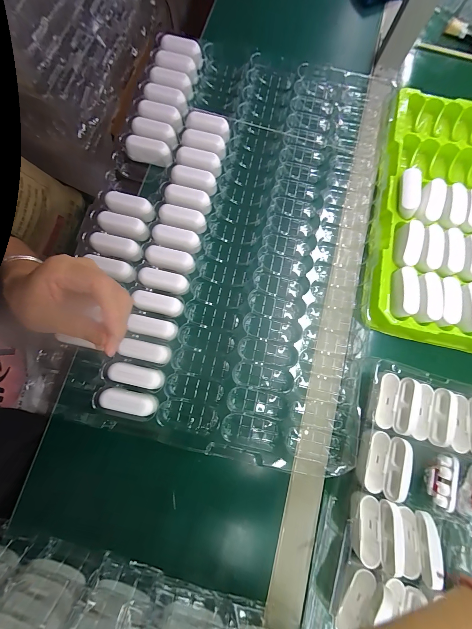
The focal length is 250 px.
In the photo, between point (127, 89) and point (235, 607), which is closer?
point (235, 607)

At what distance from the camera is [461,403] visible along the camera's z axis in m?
0.314

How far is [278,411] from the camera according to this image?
314mm

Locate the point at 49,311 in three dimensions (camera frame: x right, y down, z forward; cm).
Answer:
(-15.3, -0.2, 20.6)

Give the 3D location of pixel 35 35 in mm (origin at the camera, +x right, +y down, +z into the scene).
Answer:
(-389, -542, 486)

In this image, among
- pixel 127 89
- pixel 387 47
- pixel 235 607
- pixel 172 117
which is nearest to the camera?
pixel 235 607

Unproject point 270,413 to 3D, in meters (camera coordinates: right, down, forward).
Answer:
(0.043, 0.125, 0.314)

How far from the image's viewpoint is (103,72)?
68.3cm

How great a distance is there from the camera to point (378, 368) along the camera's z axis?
31.2 cm

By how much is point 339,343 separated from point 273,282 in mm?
121

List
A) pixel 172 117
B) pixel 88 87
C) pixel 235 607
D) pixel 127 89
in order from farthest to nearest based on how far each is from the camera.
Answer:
pixel 127 89, pixel 88 87, pixel 172 117, pixel 235 607

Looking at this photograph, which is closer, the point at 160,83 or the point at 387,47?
the point at 160,83

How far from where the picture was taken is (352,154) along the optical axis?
1.265 feet

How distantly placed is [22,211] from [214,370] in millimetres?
747

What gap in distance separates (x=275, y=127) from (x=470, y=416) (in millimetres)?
480

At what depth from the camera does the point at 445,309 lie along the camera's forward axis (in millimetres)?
324

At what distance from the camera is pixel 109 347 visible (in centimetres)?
20.9

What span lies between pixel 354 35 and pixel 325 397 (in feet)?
2.425

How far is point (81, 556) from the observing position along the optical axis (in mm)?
266

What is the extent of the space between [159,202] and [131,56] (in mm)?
746

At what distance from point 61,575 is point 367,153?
656 millimetres

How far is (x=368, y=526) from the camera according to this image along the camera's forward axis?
28.9cm

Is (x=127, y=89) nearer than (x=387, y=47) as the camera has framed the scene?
No
